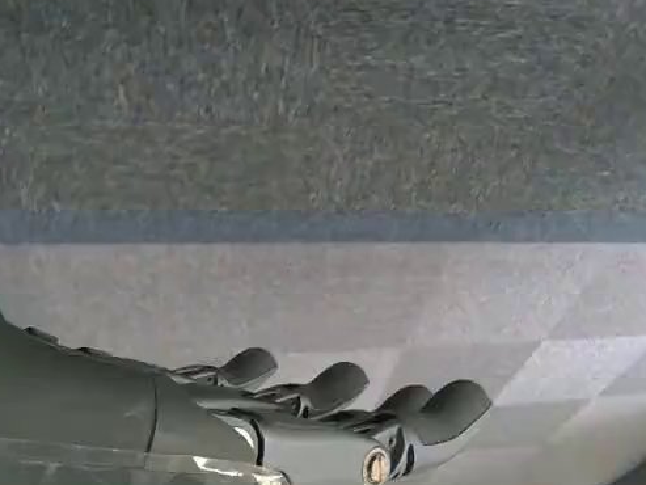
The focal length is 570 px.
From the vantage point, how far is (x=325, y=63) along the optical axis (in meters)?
1.013

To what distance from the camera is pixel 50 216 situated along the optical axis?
1170mm

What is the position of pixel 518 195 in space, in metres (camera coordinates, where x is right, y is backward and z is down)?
(0.477, -1.379, -0.113)

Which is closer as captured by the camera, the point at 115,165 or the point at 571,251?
the point at 115,165

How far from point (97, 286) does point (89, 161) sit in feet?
1.279

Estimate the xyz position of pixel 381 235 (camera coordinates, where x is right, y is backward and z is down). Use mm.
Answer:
(146, -1401, -17)

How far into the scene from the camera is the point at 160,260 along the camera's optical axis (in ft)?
4.373

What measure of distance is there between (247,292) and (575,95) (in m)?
0.902

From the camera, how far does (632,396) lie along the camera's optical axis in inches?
101.54

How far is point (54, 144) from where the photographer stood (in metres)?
1.044

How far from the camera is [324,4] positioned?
3.057 feet

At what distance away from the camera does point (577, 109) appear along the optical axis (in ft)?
3.904

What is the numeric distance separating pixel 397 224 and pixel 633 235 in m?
0.729

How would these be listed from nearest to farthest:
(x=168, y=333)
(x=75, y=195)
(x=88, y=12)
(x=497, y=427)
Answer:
(x=88, y=12) → (x=75, y=195) → (x=168, y=333) → (x=497, y=427)

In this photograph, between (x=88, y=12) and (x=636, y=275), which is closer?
(x=88, y=12)

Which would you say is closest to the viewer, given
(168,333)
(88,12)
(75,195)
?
(88,12)

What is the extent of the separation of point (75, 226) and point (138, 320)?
378 mm

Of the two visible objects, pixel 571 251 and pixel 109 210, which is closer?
pixel 109 210

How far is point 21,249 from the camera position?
1222mm

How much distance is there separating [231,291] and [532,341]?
1.135 m

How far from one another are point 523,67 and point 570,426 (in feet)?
7.385

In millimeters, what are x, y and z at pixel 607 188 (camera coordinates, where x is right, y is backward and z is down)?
(715, -1410, -136)

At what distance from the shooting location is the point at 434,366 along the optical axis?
2020 millimetres
